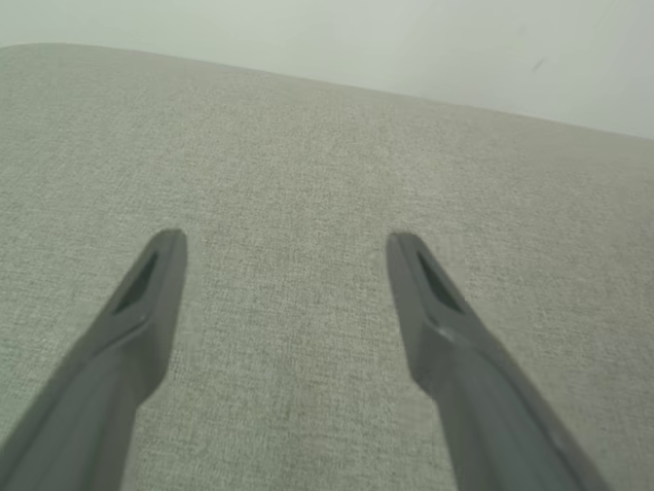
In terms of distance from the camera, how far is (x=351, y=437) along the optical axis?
188 millimetres

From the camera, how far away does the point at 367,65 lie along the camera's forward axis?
60.0 cm

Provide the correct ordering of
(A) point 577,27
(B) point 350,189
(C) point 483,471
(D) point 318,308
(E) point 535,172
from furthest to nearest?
1. (A) point 577,27
2. (E) point 535,172
3. (B) point 350,189
4. (D) point 318,308
5. (C) point 483,471

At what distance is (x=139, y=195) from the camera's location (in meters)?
0.258

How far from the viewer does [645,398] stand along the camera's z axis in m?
0.222

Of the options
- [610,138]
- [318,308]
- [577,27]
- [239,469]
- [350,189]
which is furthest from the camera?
[577,27]

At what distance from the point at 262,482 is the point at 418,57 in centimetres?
53.4

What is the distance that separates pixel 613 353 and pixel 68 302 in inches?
9.28

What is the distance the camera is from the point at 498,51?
0.590 meters

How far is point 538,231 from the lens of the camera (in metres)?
0.288

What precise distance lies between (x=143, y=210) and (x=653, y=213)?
305 millimetres

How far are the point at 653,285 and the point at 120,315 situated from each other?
275mm

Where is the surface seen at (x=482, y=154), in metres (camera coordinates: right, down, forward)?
(0.104, -0.062, 0.350)

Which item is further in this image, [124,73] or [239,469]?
[124,73]

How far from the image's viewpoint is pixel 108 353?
7.4 cm

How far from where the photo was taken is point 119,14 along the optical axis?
0.560 m

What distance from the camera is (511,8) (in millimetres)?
558

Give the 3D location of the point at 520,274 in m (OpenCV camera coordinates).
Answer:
(0.093, 0.013, 0.259)

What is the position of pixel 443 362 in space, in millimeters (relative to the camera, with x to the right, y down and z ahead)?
(18, 19, 85)

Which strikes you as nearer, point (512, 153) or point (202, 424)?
point (202, 424)

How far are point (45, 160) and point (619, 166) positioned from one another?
388 mm

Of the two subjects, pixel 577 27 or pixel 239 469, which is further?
pixel 577 27

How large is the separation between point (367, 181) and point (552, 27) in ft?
1.362
